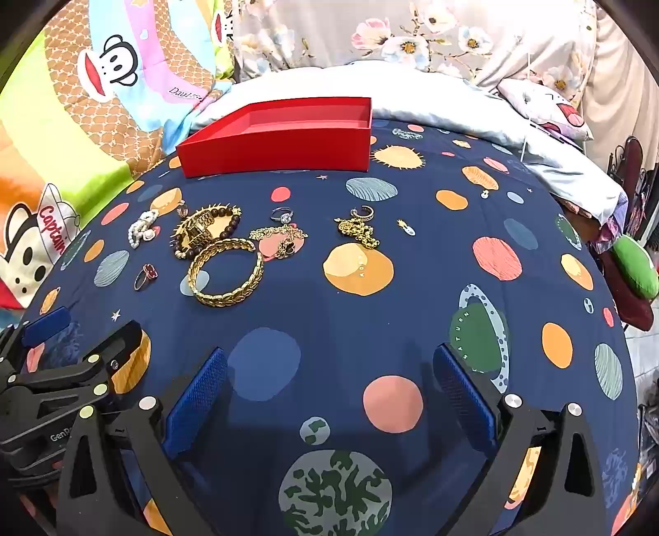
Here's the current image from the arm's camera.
Prompt: For this image, determine the depth of the surface at x=243, y=123. Answer in a sentence.
Response: Seen from the camera, the surface at x=243, y=123 lies at a depth of 40.5 centimetres.

Prompt: Which is closer: the white pillow at x=412, y=95, the surface at x=448, y=419? Answer in a sentence.
Response: Checking the white pillow at x=412, y=95 against the surface at x=448, y=419, the one with less depth is the surface at x=448, y=419.

Prompt: how far is the white pillow at x=412, y=95 from the surface at x=329, y=369 in real life
Answer in a sentence.
Response: The 3D distance between the surface at x=329, y=369 and the white pillow at x=412, y=95 comes to 69.2 centimetres.

Prompt: How far off is the navy sheet at x=370, y=313 from whoever took this picture? Answer in a sentence.
Response: Looking through the camera, the navy sheet at x=370, y=313 is about 14.8 centimetres away.

Prompt: Estimate the distance between the camera and the surface at x=389, y=384. Answer in a sentence.
Response: Along the camera's viewing axis, the surface at x=389, y=384 is 12.0 centimetres out.

Prompt: Going by depth from the camera, is the surface at x=201, y=370 the nearer one relative to the surface at x=263, y=335? (Y/N)
Response: Y.

Prompt: Can you measure the surface at x=157, y=368 to the navy sheet at x=370, y=313? Answer in a sentence.
Response: The Euclidean distance from the surface at x=157, y=368 to the navy sheet at x=370, y=313 measures 13.7 centimetres.

